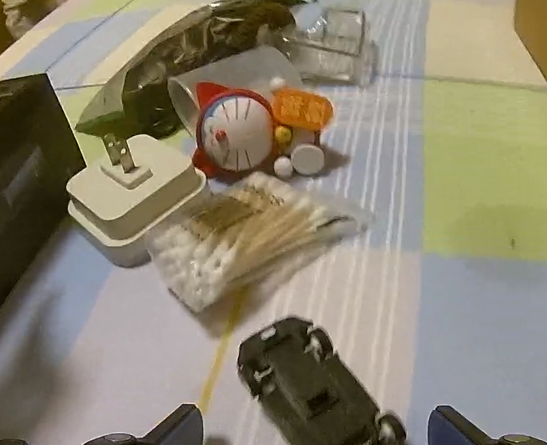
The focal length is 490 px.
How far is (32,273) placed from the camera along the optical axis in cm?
24.3

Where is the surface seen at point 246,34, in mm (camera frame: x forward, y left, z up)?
(331, 21, 133)

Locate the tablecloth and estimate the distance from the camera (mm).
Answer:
[515,341], 175 mm

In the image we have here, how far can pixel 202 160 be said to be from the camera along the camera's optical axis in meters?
0.266

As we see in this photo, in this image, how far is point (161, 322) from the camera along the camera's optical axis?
0.207 m

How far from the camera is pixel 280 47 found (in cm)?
33.0

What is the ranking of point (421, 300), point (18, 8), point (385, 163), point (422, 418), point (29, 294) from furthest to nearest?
point (18, 8), point (385, 163), point (29, 294), point (421, 300), point (422, 418)

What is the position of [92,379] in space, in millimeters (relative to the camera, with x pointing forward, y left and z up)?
(191, 77, -63)

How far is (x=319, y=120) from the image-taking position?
0.820ft

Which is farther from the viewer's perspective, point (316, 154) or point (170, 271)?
point (316, 154)

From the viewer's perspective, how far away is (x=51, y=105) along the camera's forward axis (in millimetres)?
246

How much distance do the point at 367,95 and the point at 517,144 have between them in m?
0.104

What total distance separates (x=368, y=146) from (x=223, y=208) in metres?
0.105

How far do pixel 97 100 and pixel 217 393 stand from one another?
23.6 cm

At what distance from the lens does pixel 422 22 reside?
405mm

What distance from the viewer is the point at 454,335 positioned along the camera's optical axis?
0.596 feet

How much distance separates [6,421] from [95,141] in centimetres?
20.6

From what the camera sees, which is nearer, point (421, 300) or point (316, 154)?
point (421, 300)
